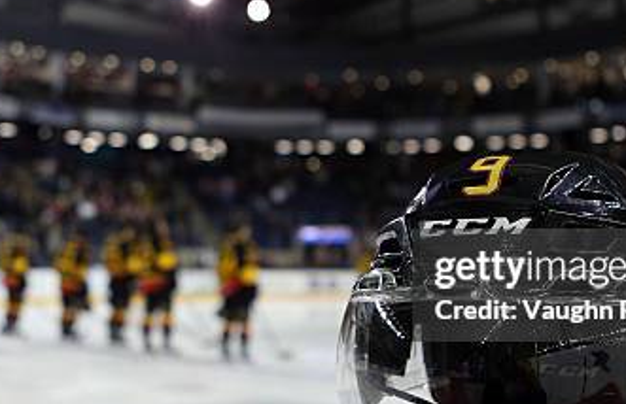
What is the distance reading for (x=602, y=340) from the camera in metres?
1.10

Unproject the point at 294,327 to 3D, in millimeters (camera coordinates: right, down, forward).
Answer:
(-286, 1888, 12824)

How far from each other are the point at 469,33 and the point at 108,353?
71.3 feet

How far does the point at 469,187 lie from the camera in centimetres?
120

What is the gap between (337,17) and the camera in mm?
29584

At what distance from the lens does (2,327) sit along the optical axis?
1170 centimetres

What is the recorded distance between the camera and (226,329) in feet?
28.9

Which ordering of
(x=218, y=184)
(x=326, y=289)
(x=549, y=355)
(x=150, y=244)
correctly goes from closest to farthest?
(x=549, y=355) → (x=150, y=244) → (x=326, y=289) → (x=218, y=184)

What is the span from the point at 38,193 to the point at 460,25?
46.5 feet

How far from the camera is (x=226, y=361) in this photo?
8.73 meters

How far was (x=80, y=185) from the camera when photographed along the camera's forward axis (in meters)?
23.6

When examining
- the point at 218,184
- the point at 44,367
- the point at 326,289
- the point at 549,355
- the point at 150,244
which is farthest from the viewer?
the point at 218,184

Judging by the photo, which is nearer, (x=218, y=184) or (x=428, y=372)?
(x=428, y=372)

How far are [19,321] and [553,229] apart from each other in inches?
493

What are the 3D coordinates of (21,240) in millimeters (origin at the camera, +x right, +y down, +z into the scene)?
(-3942, 522, 11446)

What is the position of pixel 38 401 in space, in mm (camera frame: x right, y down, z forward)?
(-1988, 1443, 6187)

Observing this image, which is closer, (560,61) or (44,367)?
(44,367)

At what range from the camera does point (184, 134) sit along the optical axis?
25.3 m

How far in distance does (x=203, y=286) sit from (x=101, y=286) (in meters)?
2.53

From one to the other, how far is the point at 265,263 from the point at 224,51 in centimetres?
653

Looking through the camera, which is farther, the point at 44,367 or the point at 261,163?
the point at 261,163

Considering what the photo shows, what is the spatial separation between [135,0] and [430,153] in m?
10.9

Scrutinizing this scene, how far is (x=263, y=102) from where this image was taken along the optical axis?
26.4 meters
